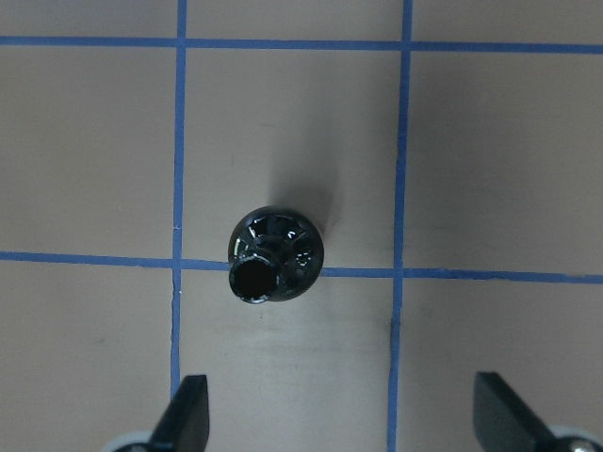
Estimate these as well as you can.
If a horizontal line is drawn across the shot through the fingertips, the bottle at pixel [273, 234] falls above it.
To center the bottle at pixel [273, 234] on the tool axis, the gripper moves 3 cm to the left and 4 cm up.
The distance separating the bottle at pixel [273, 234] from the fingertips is 16 cm.
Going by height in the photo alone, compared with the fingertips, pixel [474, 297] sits higher.
